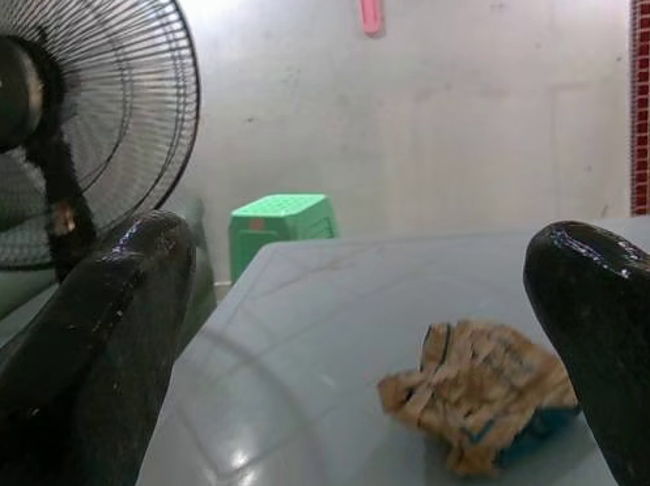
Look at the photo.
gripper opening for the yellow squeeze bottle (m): Not in the image
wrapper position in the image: (485, 391)
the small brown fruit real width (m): Small brown fruit not found
